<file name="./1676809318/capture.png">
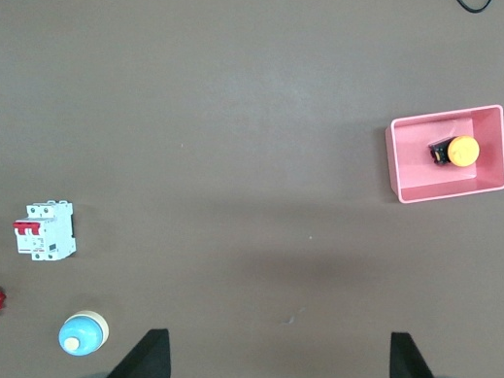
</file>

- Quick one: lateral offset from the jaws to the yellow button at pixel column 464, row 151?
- It comes to 0.209 m right.
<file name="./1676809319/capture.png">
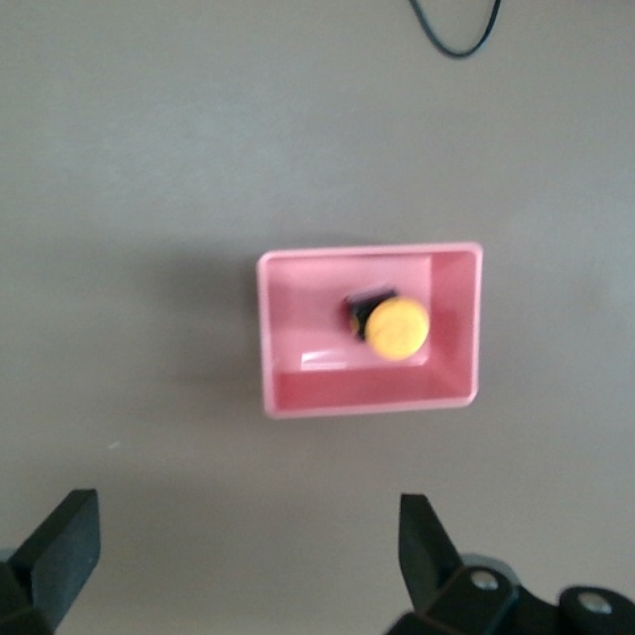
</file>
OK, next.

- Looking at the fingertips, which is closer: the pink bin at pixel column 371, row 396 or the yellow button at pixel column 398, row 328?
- closer: the yellow button
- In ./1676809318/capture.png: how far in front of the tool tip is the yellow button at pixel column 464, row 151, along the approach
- About 0.314 m.
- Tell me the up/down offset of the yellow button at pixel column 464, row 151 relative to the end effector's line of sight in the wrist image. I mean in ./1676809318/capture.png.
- Moving 0.091 m up aligns it.
